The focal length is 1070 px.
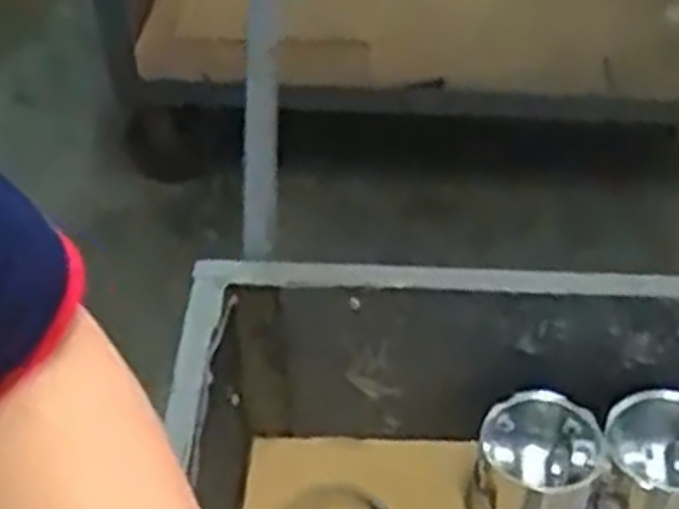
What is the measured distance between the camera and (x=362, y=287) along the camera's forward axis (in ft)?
2.64

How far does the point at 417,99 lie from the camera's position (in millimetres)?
1685

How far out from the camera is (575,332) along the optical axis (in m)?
0.89

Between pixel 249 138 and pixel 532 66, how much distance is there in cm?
113.2

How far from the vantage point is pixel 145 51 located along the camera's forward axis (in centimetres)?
171.6

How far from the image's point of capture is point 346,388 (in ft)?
2.87

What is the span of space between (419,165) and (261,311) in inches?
36.84

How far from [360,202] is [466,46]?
407 millimetres

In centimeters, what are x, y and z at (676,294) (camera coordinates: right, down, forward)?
(24.8, 3.0, 78.9)

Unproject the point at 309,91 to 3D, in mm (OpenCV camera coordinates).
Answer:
(-46, -253, 1692)

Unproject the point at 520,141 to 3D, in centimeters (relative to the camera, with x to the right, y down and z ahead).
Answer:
(28.4, -17.6, 170.1)

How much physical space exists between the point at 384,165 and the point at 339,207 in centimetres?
9.8

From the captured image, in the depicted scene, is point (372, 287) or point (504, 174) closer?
point (372, 287)

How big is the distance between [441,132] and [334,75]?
7.54 inches

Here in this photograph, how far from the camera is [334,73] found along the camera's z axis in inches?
66.49

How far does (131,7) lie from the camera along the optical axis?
1764 millimetres

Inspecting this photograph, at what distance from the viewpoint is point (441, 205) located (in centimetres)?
173.0

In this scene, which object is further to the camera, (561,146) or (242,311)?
(561,146)

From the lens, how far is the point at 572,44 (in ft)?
6.09

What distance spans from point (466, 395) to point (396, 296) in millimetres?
127

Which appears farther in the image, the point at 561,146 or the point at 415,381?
the point at 561,146
